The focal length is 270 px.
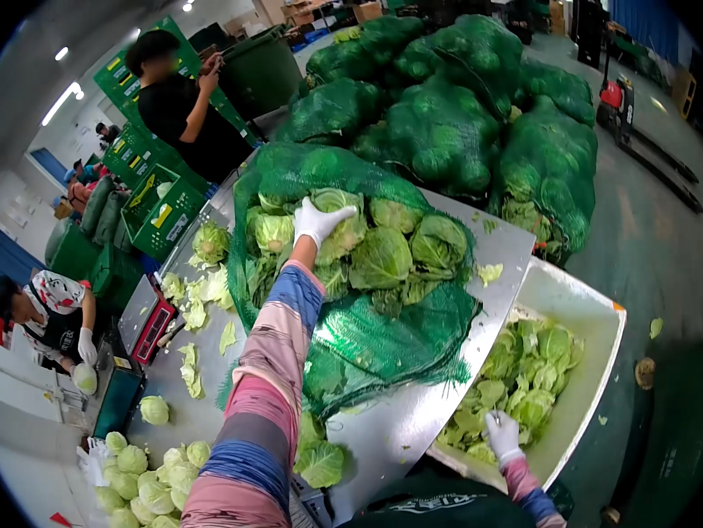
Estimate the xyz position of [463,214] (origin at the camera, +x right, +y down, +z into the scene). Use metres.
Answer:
(0.331, -0.146, 0.739)

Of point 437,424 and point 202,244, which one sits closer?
point 437,424

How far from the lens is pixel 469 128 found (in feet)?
2.697

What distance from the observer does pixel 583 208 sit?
64.0cm

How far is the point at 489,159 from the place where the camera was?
88.8cm

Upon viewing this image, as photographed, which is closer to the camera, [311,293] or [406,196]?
[311,293]

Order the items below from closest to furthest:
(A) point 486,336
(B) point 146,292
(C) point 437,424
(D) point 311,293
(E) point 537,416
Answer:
1. (D) point 311,293
2. (C) point 437,424
3. (A) point 486,336
4. (E) point 537,416
5. (B) point 146,292

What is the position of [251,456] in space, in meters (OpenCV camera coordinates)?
(-0.087, 0.165, 0.177)

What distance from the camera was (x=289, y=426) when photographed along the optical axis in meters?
0.240

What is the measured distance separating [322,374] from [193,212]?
1.046m

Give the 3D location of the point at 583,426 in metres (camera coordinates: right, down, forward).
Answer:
(0.653, 0.455, 0.433)

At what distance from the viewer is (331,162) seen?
0.646 metres

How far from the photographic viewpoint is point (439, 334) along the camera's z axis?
1.987 feet

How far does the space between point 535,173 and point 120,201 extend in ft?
11.212

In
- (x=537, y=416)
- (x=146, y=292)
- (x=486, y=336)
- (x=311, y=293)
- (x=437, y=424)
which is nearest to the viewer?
(x=311, y=293)

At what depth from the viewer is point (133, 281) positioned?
68.62 inches

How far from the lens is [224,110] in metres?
2.231

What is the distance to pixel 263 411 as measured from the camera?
0.222 meters

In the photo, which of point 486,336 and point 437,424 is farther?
point 486,336

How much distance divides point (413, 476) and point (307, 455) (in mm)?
262

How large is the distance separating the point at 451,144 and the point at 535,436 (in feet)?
3.690

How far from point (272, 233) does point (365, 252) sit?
0.233 m

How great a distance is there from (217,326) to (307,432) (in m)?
0.469
